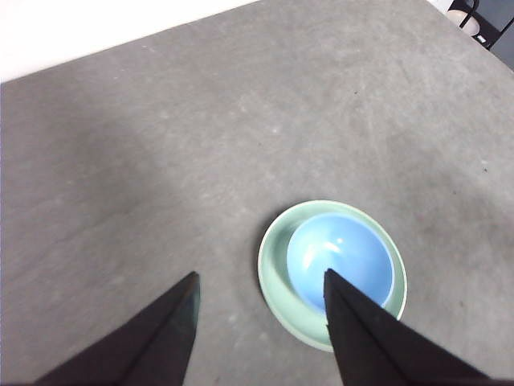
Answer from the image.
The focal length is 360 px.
the green plate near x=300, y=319 relative offset (hand frame): Right 4.6 centimetres / down 23.8 centimetres / forward 27.0 centimetres
left or right from the fingertips to the blue bowl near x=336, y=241: Right
fingertip approach offset of the blue bowl: 34.7 centimetres
